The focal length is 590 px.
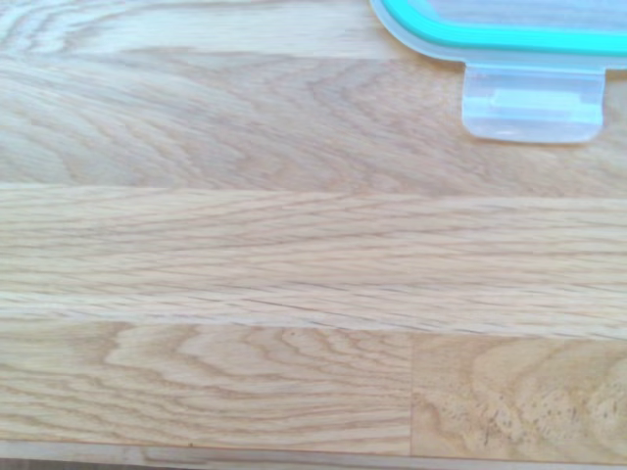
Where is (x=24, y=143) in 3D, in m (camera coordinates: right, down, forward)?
(-0.112, -0.036, 0.223)

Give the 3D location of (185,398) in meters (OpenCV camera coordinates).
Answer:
(-0.050, 0.058, 0.215)

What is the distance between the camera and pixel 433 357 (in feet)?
0.693

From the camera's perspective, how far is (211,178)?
22.0 cm

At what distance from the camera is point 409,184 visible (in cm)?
21.7

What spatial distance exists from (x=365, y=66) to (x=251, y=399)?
13.0 centimetres

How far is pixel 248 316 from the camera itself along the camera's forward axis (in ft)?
0.707

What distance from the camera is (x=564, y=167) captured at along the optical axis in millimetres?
214

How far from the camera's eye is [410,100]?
0.218m

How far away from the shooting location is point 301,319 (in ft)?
0.704

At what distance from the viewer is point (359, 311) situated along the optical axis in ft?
0.701

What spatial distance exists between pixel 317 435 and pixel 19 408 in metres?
0.110

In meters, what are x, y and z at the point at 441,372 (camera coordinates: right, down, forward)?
(0.043, 0.048, 0.211)

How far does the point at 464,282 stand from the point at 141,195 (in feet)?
0.406

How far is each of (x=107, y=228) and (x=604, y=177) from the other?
18.3 centimetres

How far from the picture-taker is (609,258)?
21.1 cm

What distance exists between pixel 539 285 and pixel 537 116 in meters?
0.062

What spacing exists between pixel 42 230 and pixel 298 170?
3.85 inches
